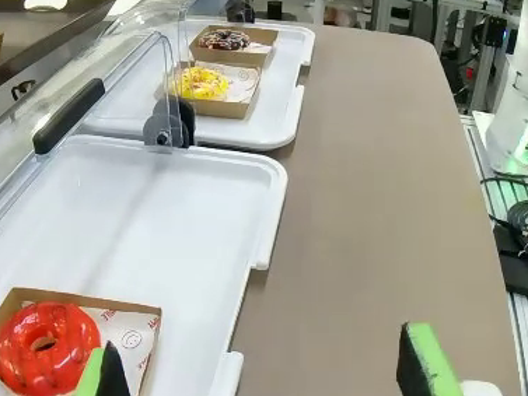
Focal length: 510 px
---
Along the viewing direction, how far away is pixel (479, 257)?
52.8 cm

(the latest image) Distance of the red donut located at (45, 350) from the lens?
36.1 cm

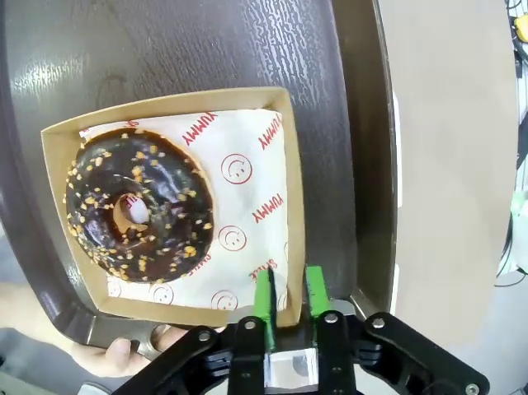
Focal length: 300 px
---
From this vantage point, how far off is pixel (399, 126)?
36.9 cm

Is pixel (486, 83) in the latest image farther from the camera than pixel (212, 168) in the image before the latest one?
No

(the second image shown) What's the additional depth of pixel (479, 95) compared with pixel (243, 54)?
18.3 cm

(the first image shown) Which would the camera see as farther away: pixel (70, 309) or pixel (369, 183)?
Pixel (369, 183)

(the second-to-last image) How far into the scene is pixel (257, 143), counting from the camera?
63.2 cm

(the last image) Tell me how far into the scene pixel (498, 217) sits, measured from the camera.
41.2 cm

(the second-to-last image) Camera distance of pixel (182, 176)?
59.8 cm

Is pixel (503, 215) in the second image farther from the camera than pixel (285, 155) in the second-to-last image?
No

